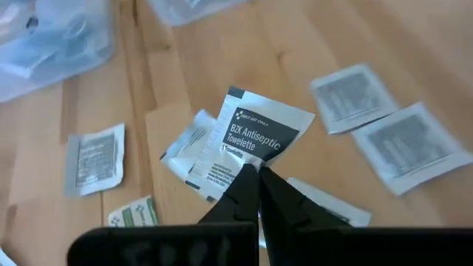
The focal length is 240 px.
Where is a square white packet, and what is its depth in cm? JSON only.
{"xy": [353, 99], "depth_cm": 18.7}
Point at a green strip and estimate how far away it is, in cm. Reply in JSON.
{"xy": [150, 202], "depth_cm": 18.1}
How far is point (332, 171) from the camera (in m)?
0.167
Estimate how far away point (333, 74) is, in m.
0.201
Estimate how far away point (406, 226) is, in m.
0.145
